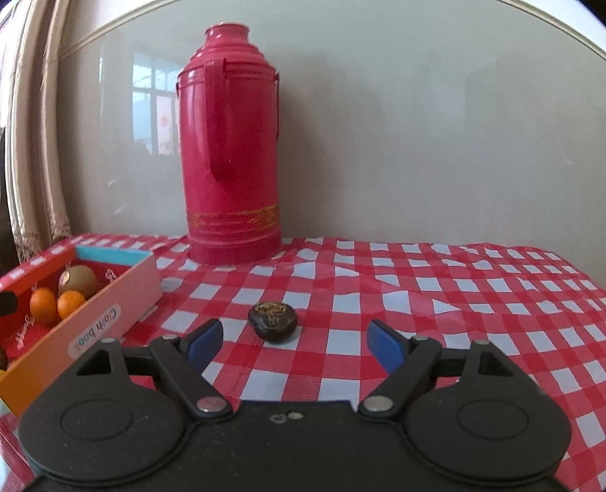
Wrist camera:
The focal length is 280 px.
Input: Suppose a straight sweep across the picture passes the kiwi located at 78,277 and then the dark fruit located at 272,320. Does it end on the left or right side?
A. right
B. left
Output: A.
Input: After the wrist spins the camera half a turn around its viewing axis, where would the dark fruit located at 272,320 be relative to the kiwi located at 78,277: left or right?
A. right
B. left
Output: B.
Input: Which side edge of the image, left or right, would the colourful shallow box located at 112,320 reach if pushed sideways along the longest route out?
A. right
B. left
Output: A.
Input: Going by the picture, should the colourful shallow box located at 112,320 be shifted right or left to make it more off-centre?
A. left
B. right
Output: A.
